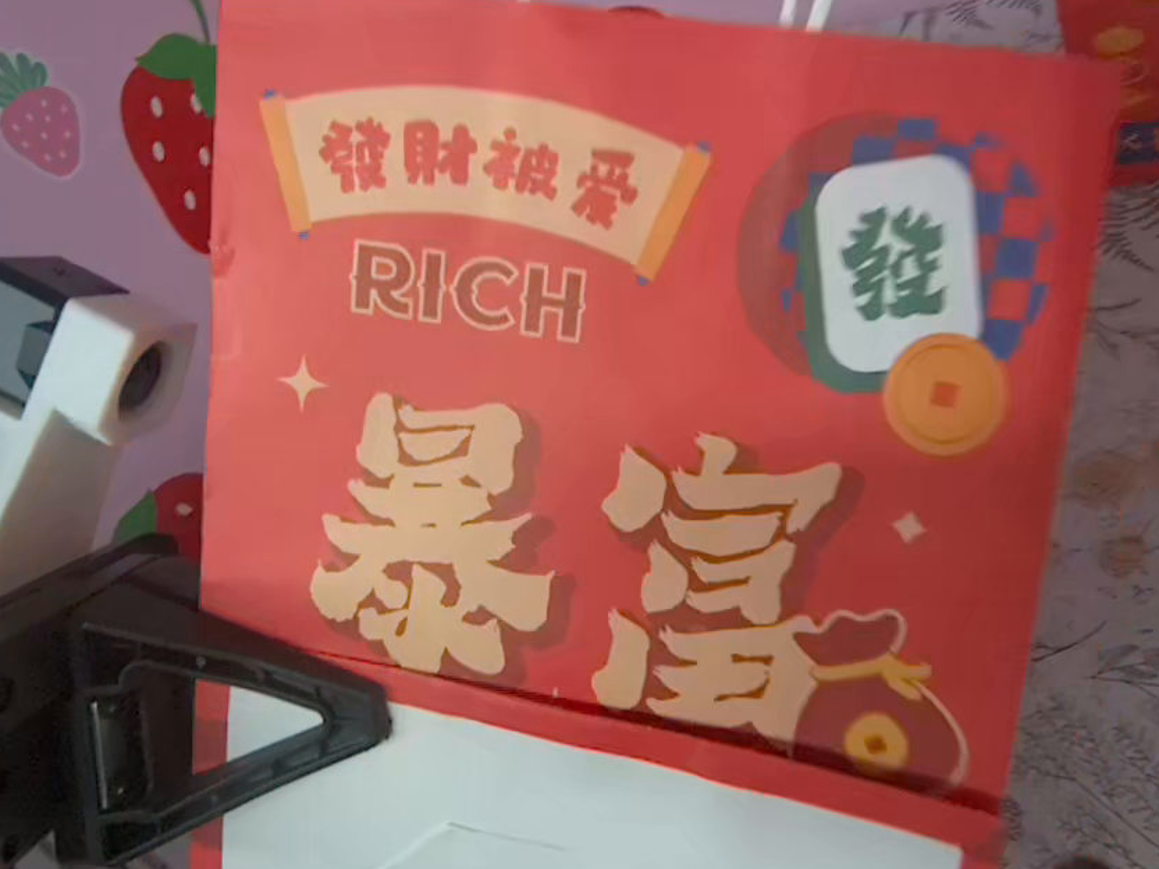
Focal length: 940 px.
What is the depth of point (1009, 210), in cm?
20.4
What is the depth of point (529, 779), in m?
0.246
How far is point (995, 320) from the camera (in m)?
0.206
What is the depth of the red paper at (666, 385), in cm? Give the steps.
True span ~ 20.3 cm
Edge pixels: (213, 326), (1064, 437)
Apparent span = sqrt((1064 - 213)**2 + (437 - 326)**2) = 858 px
Distance from the camera = focal length * true span / apparent span = 940 * 20.3 / 858 = 22.2 cm
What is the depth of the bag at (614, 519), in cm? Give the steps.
True span ~ 20.4 cm
Edge pixels: (209, 456), (1037, 586)
Apparent span = sqrt((1037 - 209)**2 + (586 - 456)**2) = 838 px
Distance from the camera = focal length * true span / apparent span = 940 * 20.4 / 838 = 22.9 cm
